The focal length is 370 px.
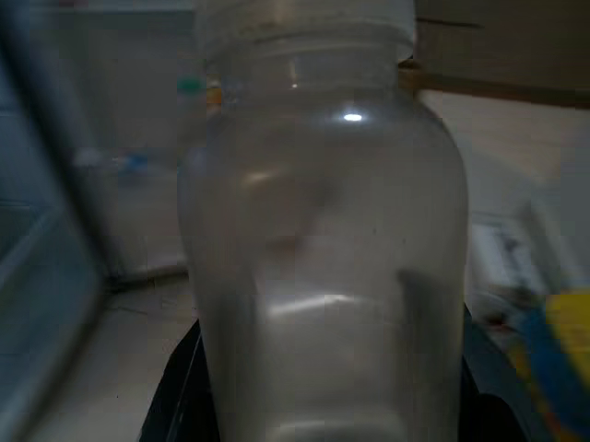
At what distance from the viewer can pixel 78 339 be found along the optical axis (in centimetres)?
83.1

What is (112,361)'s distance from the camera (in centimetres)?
83.8

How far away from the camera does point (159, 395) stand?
6.6cm

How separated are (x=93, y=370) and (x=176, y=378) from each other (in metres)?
0.93

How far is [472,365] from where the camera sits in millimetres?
67

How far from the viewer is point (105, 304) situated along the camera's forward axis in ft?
2.99

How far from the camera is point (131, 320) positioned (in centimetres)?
90.1

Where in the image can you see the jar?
(327, 239)

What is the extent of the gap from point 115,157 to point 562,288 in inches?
42.78

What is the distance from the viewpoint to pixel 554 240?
3.308 ft

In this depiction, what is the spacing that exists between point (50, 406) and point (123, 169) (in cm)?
52.8

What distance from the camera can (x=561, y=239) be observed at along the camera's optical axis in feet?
3.25

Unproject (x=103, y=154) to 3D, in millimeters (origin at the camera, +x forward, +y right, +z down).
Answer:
(642, -331, -107)

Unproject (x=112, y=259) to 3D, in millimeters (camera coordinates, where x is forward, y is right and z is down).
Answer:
(828, -406, 96)
